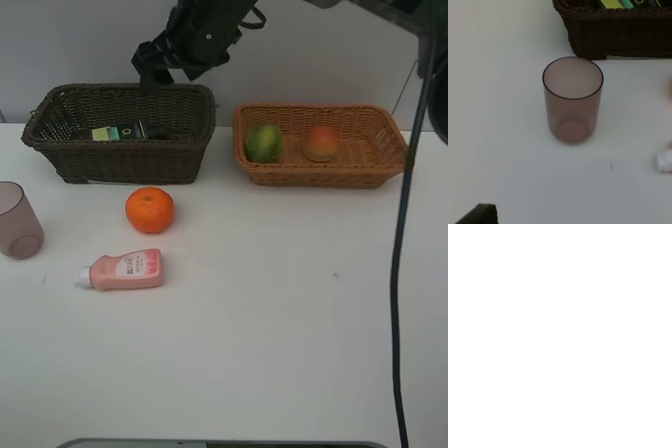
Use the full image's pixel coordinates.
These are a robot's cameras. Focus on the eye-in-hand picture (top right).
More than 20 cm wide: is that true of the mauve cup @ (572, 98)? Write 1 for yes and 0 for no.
0
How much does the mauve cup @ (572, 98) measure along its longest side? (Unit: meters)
0.112 m
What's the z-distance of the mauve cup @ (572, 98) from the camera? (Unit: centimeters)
35.5 cm
